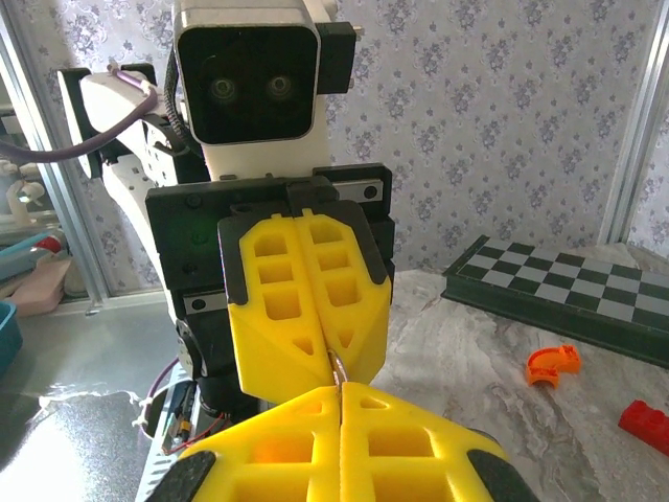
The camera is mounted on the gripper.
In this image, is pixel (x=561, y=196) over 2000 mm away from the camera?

No

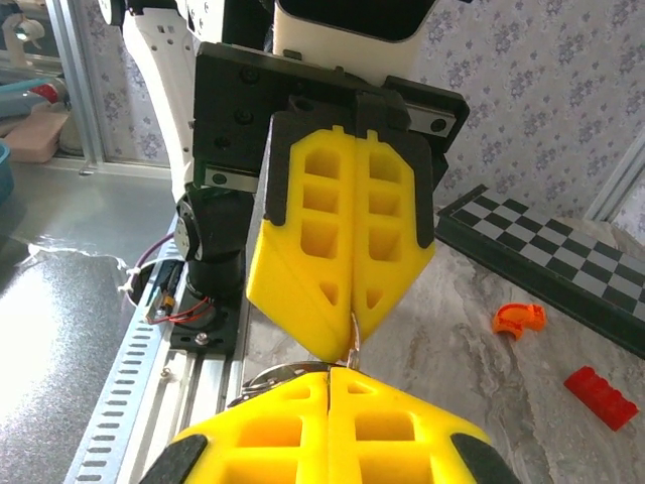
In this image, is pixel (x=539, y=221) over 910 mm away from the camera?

No

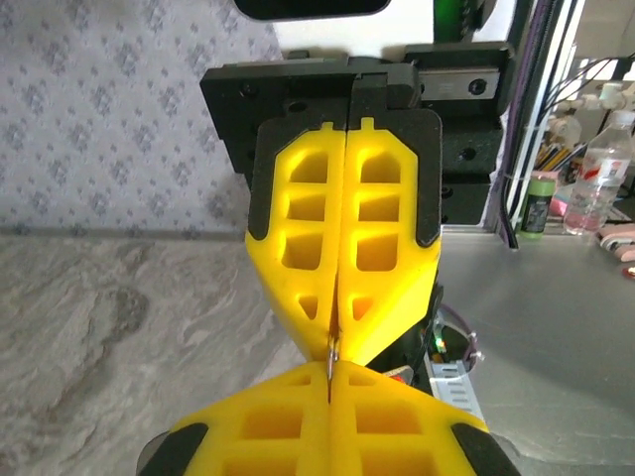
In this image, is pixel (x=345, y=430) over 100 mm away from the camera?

No

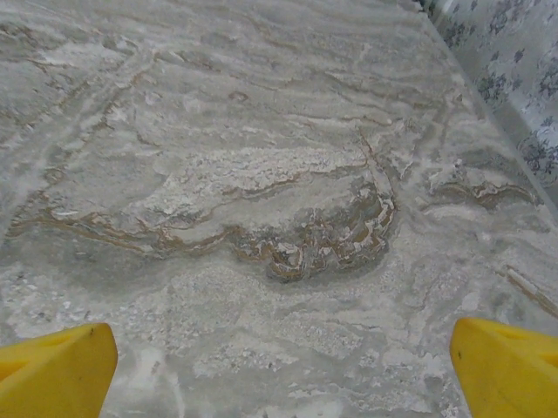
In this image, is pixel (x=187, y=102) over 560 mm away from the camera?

No

